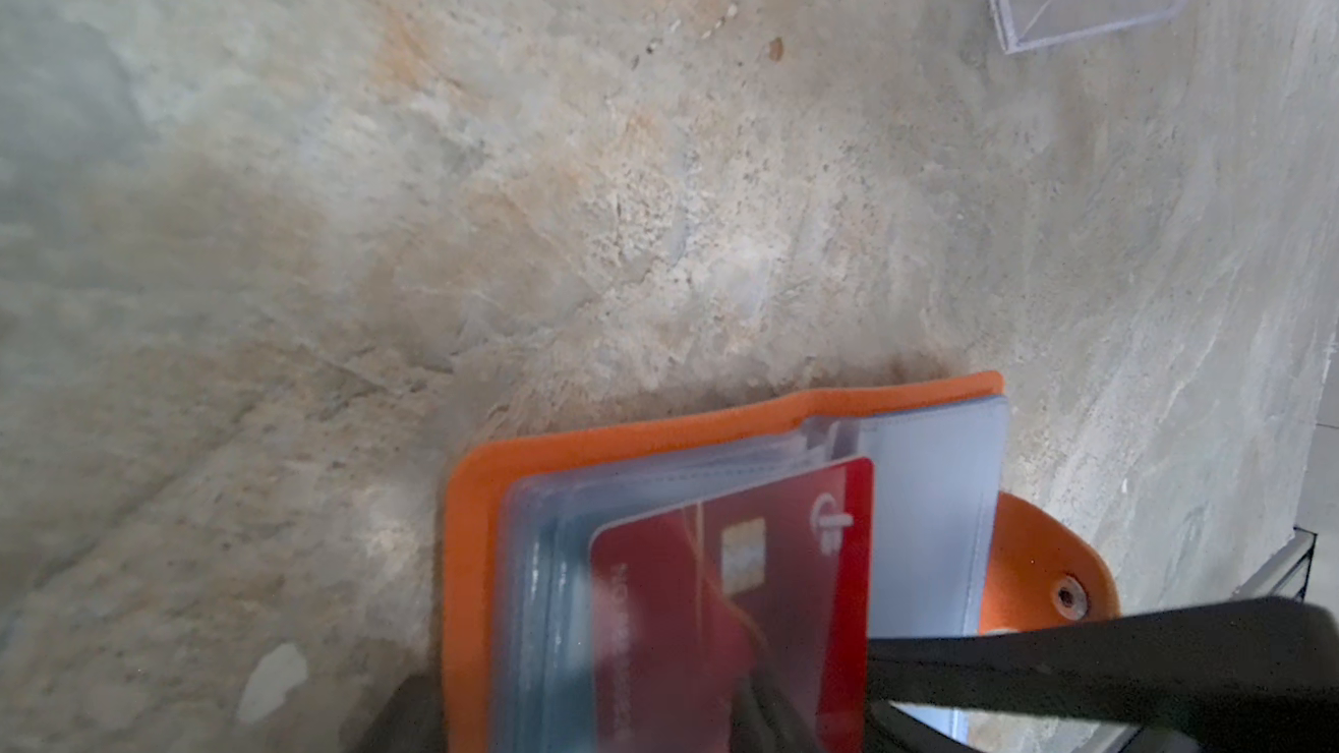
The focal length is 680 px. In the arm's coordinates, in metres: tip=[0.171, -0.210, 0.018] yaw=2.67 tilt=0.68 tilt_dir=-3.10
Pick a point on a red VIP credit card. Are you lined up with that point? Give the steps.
Red VIP credit card: pixel (835, 567)
Spot straight below the gripper: (565, 700)
Gap right in the image: about 0.050 m
Gap up in the image: about 0.008 m
Image right, in the arm's axes = (cos(yaw), sin(yaw)) = (cos(2.67), sin(2.67)) = (-0.891, 0.454)
Image up, in the arm's axes = (-sin(yaw), cos(yaw)) = (-0.454, -0.891)
Move = gap right * image right + gap up * image up = 0.050 * (-0.891, 0.454) + 0.008 * (-0.454, -0.891) = (-0.048, 0.016) m
New position = tip + move = (0.171, -0.210) + (-0.048, 0.016) = (0.123, -0.194) m
Distance to move = sqrt((-0.048)^2 + 0.016^2) = 0.051 m
Lined up (within 0.02 m)? 0.051 >= 0.02, so no
